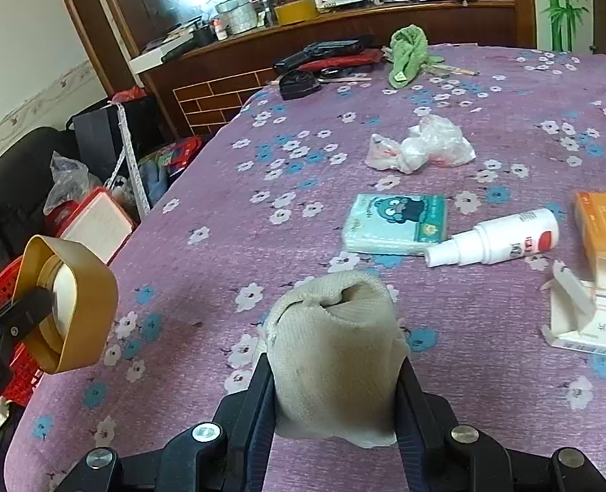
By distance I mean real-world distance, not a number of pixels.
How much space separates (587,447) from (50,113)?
5.967 feet

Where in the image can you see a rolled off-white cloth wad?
[337,352]

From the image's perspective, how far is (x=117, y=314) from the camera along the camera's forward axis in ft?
1.00

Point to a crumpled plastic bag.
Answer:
[420, 145]

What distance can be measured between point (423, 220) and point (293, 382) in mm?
190

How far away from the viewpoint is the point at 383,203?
27.6 cm

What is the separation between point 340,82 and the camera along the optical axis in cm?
57.3

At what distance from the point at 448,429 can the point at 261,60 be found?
3.342ft

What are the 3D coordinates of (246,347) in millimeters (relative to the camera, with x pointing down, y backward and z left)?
(69, -242, 40)

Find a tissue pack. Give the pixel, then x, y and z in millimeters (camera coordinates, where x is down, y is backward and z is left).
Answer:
(397, 230), at (-11, -256, -68)

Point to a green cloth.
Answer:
[409,54]

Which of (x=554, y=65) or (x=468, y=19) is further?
(x=468, y=19)

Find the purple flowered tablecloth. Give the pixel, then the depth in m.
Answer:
(555, 423), 0.141 m

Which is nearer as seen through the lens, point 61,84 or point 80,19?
point 80,19

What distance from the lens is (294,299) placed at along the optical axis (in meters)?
0.11

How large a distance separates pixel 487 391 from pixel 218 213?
0.30m

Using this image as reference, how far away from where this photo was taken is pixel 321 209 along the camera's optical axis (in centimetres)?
33.0

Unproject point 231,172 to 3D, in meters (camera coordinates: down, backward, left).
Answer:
(-0.090, -0.433, 0.088)

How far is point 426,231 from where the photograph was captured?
0.25 metres

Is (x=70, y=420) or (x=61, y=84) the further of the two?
(x=61, y=84)

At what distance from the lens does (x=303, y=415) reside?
0.310 feet

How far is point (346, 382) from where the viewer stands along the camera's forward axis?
9.3cm

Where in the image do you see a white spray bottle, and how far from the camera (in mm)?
(497, 237), 214 mm
